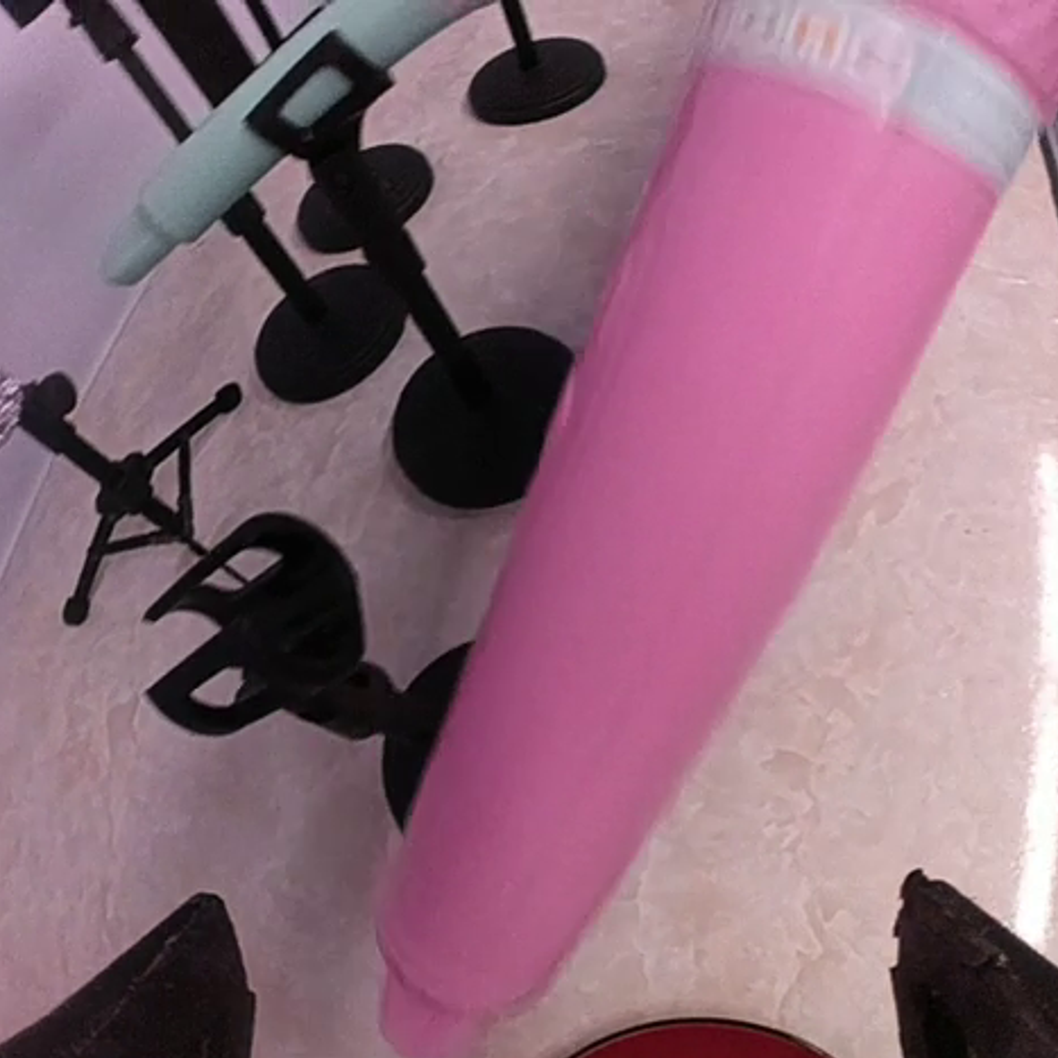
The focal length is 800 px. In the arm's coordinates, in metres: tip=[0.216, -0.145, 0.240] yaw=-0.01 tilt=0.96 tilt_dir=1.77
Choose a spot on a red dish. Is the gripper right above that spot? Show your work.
Red dish: at (676, 1052)
Going straight down, the gripper lands at: (733, 923)
Gap right in the image ~ -0.023 m
Gap up in the image ~ -0.051 m
Image right, in the arm's axes = (cos(yaw), sin(yaw)) = (cos(-0.01), sin(-0.01)) = (1.000, -0.010)
Image up, in the arm's axes = (-sin(yaw), cos(yaw)) = (0.010, 1.000)
Move = gap right * image right + gap up * image up = -0.023 * (1.000, -0.010) + (-0.051) * (0.010, 1.000) = (-0.024, -0.051) m
Goal = tip + move = (0.216, -0.145) + (-0.024, -0.051) = (0.192, -0.196) m
Length of the move = sqrt((-0.024)**2 + (-0.051)**2) = 0.056 m
Lined up (within 0.02 m)? 0.056 >= 0.02, so no
